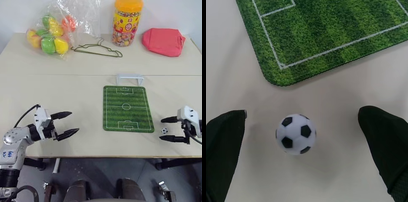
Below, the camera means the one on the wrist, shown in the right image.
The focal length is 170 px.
How broad is the soccer ball at (295, 133)?
A: 2.2 centimeters
B: 4.5 centimeters
A
The field mat at (332, 29) — depth?
A: 12.2 centimeters
B: 20.5 centimeters
C: 7.3 centimeters
D: 4.3 centimeters
A
Find the distance between the soccer ball at (295, 133) and the camera.
A: 14.2 centimeters
B: 5.4 centimeters
C: 8.8 centimeters
D: 23.1 centimeters
C
What is the direct line distance between the field mat at (332, 29) and the soccer ball at (295, 133)?
A: 13.9 centimeters
B: 8.3 centimeters
C: 4.9 centimeters
D: 2.9 centimeters
B
